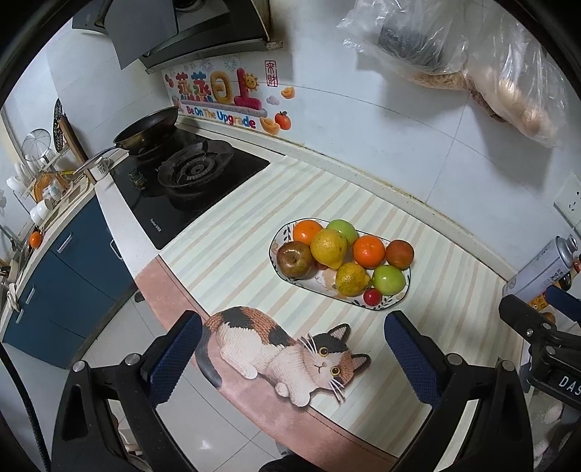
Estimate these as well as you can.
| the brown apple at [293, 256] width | 0.06m. |
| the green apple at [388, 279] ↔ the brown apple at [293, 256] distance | 0.17m. |
